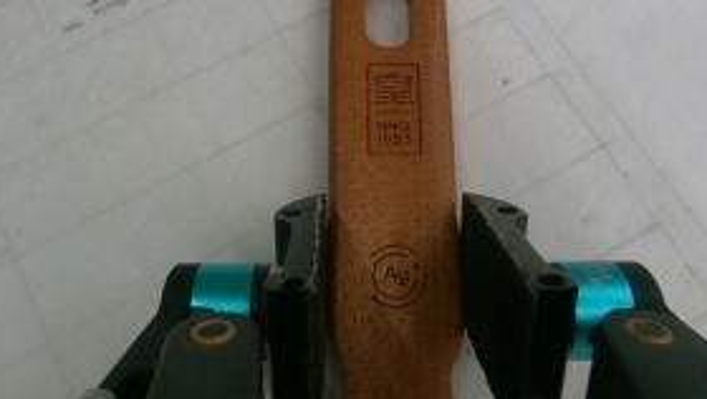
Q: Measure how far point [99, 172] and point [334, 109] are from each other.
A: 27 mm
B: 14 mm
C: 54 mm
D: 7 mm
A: C
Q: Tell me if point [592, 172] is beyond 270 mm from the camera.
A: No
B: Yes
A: A
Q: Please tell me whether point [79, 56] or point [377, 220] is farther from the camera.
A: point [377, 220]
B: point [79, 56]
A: B
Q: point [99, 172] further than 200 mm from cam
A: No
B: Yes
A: A
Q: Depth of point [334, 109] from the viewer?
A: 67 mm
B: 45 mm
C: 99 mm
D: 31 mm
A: C
